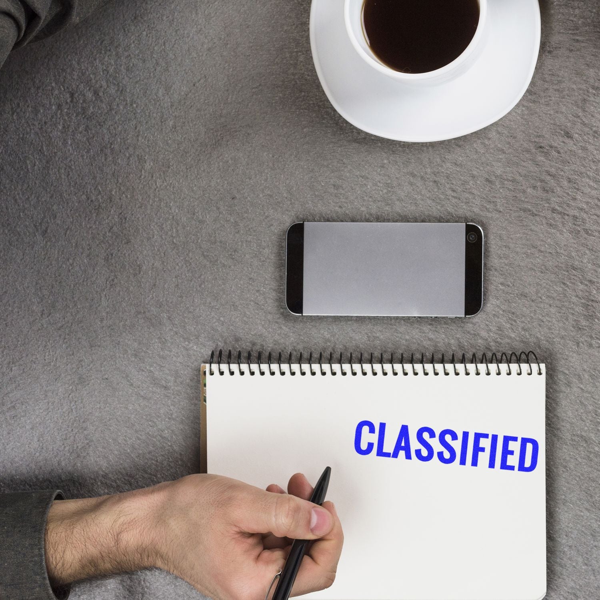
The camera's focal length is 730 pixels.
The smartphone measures 5.7 cm across.
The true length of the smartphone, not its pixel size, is 12.3 cm.
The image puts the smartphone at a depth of 45.3 cm.
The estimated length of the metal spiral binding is 20.8 cm.
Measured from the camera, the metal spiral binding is 45.4 cm away.
